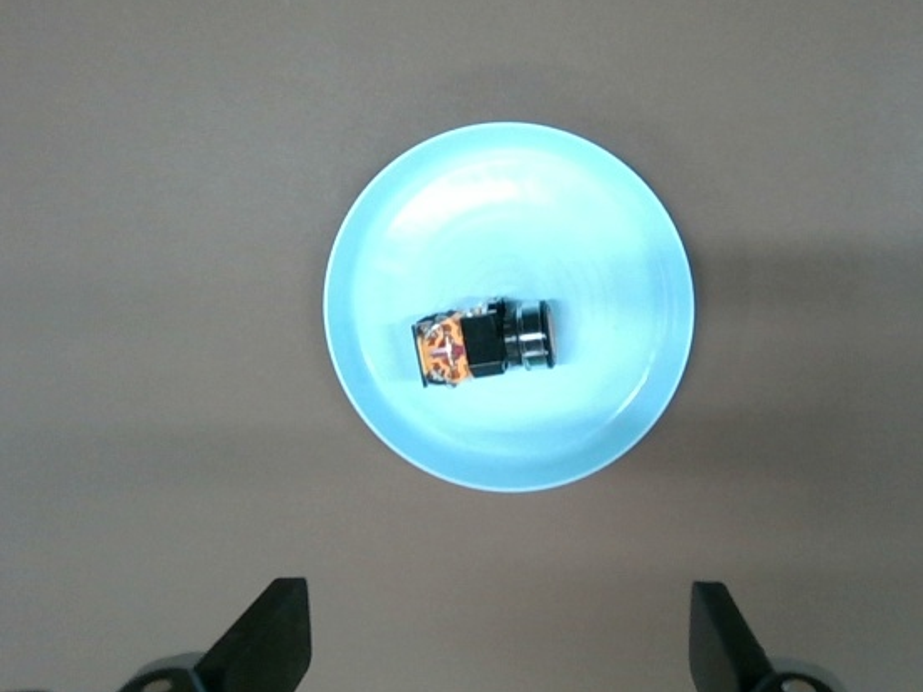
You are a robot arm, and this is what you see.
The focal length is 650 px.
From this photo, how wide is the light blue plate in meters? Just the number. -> 0.184
